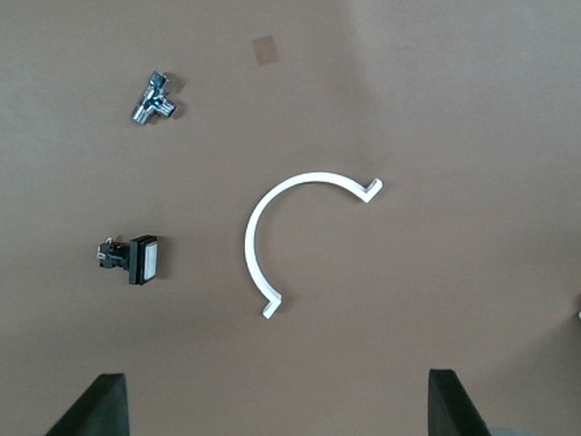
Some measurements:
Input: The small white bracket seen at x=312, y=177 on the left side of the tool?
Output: no
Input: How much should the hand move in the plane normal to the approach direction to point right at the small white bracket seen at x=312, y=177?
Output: 10 mm right; 39 mm up
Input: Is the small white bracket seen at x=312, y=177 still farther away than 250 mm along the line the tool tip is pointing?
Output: yes
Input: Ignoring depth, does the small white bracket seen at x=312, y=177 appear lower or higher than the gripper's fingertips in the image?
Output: higher
